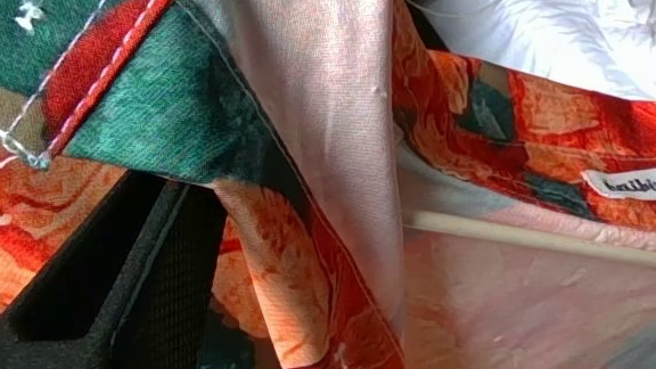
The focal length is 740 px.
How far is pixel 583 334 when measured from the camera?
0.628 feet

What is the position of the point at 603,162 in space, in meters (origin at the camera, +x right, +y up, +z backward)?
(0.072, 0.006, -0.183)

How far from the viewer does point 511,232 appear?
16.6 cm

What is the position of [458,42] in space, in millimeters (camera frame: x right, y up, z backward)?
(316, 347, -1745)

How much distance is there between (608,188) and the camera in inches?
6.94

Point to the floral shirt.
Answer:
(526, 144)

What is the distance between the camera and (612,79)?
137.4 cm

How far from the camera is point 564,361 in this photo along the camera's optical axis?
198 mm

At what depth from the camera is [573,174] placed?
17.7 cm

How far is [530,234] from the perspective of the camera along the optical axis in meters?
0.167

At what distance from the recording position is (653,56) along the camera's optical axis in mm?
1363
